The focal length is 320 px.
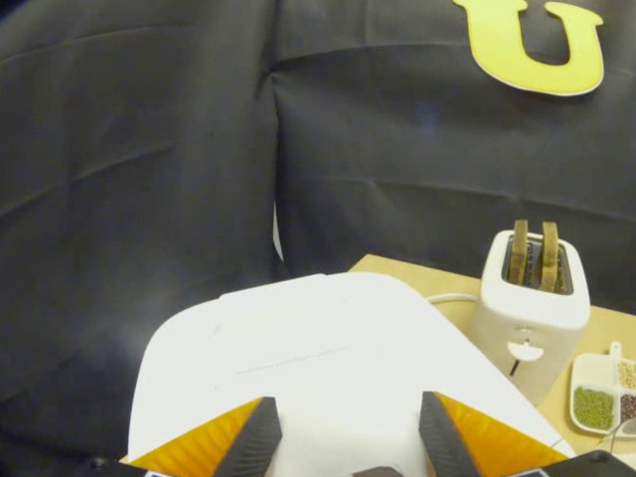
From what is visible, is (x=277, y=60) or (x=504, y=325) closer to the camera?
(x=504, y=325)

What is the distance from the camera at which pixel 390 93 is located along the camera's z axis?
64.0 centimetres

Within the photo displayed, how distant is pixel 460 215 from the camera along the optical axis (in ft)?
2.185

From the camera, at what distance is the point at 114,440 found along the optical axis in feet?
1.801

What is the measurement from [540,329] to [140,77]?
33.57 inches

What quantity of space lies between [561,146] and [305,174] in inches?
25.07

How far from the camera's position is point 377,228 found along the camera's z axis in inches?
31.39

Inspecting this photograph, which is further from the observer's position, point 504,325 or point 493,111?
point 493,111

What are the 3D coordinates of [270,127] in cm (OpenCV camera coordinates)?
(-13.1, -34.2, 80.7)

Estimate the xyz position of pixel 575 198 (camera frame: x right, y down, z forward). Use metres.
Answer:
(0.540, -0.120, 0.507)

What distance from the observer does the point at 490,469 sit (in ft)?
0.209

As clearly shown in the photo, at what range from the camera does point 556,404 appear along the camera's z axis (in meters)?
0.278

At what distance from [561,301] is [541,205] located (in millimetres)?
430

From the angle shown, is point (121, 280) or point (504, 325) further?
point (121, 280)

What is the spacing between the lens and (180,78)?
60.5 cm

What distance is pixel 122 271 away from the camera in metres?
0.601

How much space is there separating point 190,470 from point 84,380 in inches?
28.59
